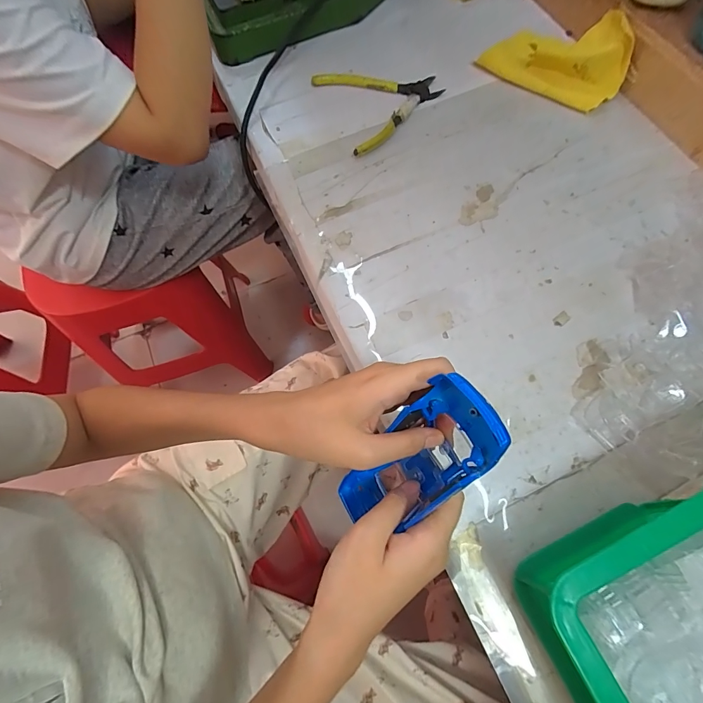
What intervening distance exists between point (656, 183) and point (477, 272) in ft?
0.728

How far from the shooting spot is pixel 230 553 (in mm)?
452

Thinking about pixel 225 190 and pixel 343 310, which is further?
pixel 225 190

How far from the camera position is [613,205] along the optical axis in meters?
0.397

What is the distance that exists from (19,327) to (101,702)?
1.172 metres

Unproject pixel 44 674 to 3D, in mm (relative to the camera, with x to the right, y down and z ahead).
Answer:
(-177, 186, 220)

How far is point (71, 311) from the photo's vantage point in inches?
26.15

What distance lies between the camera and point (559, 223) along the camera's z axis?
39.3 cm

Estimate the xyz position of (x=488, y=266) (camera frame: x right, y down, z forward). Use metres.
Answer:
(0.135, -0.084, 0.375)

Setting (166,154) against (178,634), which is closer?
(178,634)

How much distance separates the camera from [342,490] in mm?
274

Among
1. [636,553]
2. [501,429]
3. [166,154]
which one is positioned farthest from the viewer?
[166,154]

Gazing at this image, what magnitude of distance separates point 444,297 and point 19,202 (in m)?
0.509

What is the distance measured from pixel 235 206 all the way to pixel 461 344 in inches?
17.05

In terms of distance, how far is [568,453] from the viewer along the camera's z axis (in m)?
0.308

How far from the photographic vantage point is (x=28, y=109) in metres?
0.344

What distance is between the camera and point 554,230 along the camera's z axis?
38.8 cm

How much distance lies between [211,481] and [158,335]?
33.67 inches

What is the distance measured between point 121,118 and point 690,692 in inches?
24.41

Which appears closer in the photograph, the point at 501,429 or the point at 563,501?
the point at 501,429

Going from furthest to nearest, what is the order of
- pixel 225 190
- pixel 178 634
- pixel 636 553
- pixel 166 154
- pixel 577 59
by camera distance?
1. pixel 225 190
2. pixel 577 59
3. pixel 166 154
4. pixel 178 634
5. pixel 636 553

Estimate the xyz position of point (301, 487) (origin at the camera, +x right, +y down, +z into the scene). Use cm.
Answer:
(-7.1, 19.3, 54.1)

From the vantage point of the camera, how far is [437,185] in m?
0.409
